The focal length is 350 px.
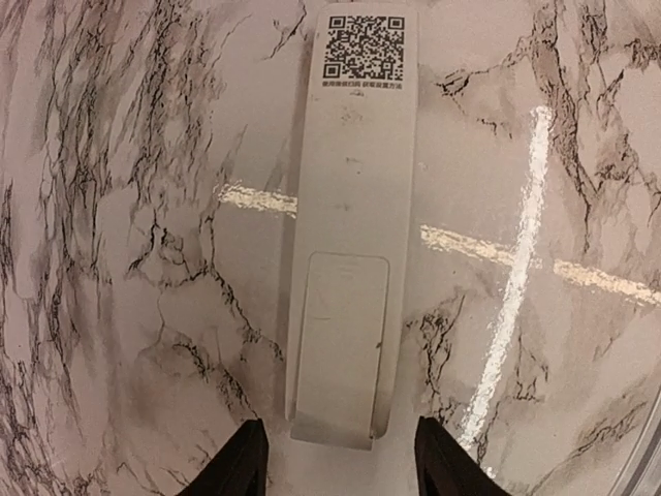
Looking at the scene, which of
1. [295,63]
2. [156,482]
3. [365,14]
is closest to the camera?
[365,14]

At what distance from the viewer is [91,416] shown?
0.501ft

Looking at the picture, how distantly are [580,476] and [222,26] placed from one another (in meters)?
0.26

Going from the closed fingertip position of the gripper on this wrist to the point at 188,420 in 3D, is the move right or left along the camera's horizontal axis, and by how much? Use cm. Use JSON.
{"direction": "left", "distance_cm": 7.0}

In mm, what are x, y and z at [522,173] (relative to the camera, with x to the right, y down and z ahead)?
(67, -30, 112)

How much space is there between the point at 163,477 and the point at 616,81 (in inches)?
11.41

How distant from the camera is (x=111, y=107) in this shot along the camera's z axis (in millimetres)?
140

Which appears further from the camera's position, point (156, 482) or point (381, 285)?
point (156, 482)

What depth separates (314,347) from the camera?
104 mm

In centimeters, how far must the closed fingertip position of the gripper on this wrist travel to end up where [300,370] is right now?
2.4

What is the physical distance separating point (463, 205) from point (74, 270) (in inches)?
7.34

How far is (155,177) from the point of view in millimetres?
136

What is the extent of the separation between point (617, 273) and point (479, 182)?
0.226ft

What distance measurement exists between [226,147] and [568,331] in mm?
152

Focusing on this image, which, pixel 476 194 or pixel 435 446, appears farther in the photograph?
pixel 476 194

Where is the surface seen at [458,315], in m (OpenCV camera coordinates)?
(0.043, 0.022, 0.119)

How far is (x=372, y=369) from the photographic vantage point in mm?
102

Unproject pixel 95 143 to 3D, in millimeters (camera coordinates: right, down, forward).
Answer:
(-123, -57, 142)

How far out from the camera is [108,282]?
14.3 cm

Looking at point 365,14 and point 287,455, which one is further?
point 287,455

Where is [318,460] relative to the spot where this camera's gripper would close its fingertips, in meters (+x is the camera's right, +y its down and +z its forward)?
(-0.009, 0.034, 0.037)

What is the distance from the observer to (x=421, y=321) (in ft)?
0.40

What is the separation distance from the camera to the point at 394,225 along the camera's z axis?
100mm

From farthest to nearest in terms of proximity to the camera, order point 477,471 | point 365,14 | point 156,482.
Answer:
point 156,482 > point 365,14 > point 477,471

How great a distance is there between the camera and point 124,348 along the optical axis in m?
0.14

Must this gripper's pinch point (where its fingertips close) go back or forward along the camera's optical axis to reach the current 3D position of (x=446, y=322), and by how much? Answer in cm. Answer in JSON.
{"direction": "forward", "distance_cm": 2.6}

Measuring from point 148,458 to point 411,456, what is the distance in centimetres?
13.6
